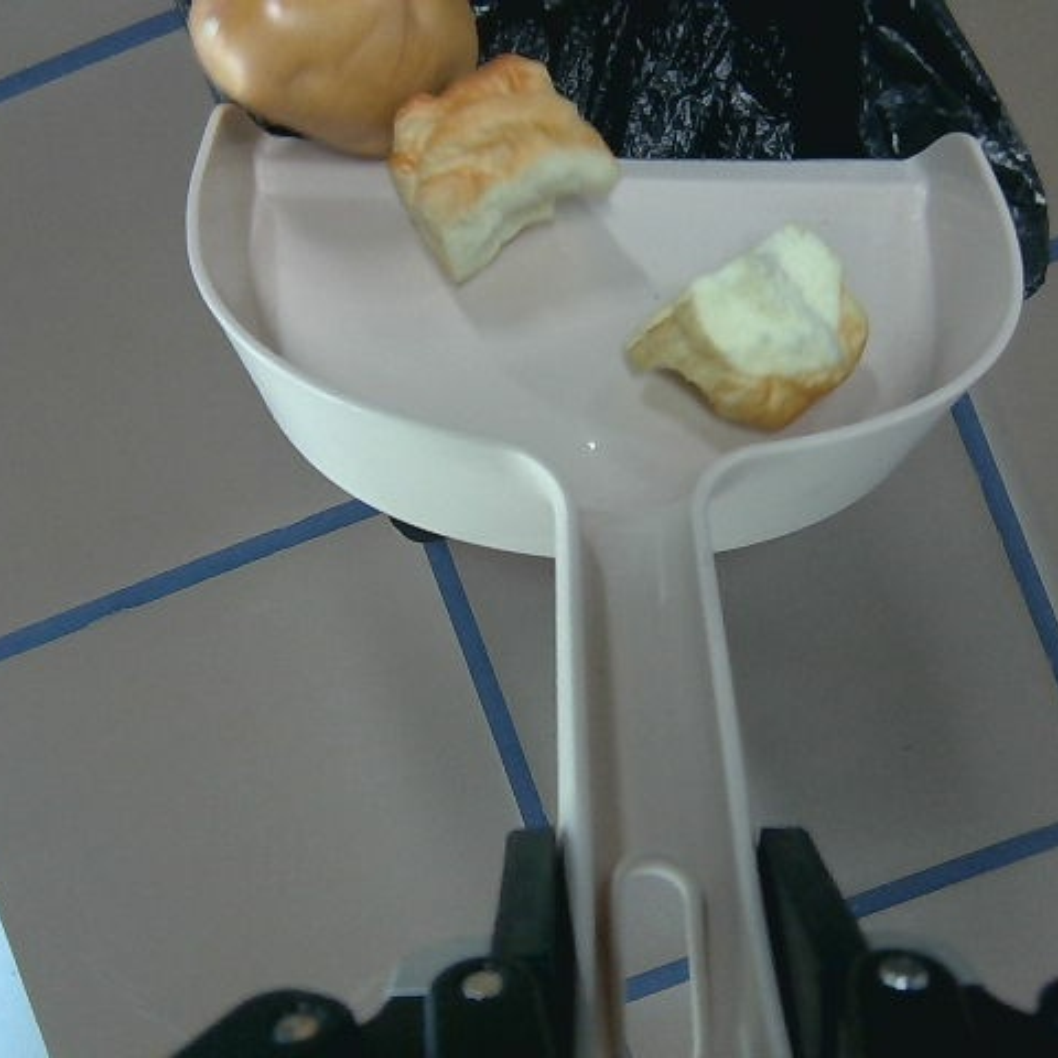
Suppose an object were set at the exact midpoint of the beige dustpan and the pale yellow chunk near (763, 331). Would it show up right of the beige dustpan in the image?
yes
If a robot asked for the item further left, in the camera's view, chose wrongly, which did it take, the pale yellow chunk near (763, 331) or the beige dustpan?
the pale yellow chunk
